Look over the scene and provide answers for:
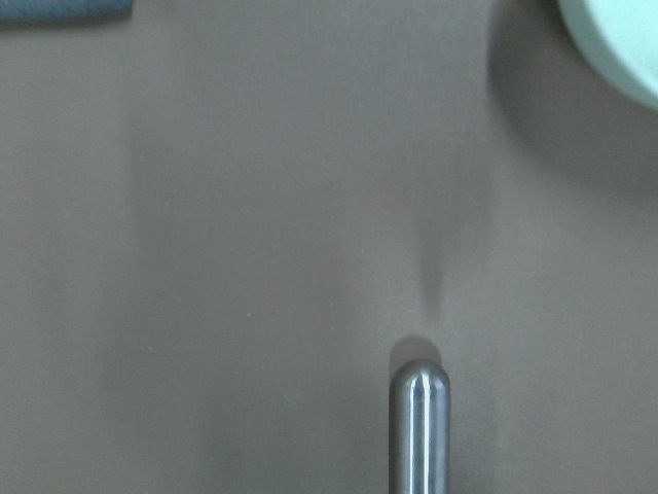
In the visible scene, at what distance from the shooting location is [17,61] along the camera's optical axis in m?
0.214

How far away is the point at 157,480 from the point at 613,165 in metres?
0.265

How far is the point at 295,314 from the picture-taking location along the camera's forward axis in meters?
0.226

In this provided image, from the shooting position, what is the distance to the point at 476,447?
0.762 ft

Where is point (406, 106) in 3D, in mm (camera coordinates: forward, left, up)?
(209, -34, 61)

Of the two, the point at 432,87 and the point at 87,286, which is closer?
the point at 432,87

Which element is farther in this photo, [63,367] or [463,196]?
[63,367]

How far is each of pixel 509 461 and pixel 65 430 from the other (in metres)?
0.223

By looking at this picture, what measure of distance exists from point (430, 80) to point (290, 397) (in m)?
0.161

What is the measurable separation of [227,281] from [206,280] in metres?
0.010

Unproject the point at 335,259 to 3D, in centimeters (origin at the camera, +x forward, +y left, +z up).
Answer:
(22.1, -0.3, -0.7)

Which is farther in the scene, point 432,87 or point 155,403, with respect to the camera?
point 155,403

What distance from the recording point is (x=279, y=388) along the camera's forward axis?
0.231 m

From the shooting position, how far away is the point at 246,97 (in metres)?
0.212

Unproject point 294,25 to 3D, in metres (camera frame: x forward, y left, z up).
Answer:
(0.206, 0.015, 0.096)

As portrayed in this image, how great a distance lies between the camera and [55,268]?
0.229m

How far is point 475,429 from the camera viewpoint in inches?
9.09

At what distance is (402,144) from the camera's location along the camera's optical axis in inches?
8.35

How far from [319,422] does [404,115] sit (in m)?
0.150

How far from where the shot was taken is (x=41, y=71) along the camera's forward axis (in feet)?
0.703

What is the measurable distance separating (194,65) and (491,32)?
0.425 ft
